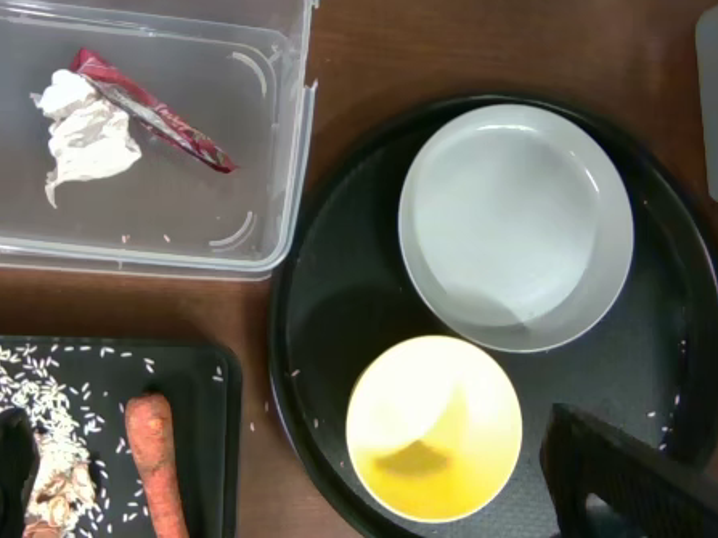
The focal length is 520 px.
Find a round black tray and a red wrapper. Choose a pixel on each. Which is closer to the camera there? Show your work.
Round black tray: at (643, 371), depth ≈ 41.0 cm
Red wrapper: at (111, 82), depth ≈ 35.4 cm
Depths: 35.4 < 41.0
Closer to the camera: red wrapper
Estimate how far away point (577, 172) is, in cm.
41.2
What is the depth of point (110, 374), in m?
0.363
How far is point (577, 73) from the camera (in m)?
0.435
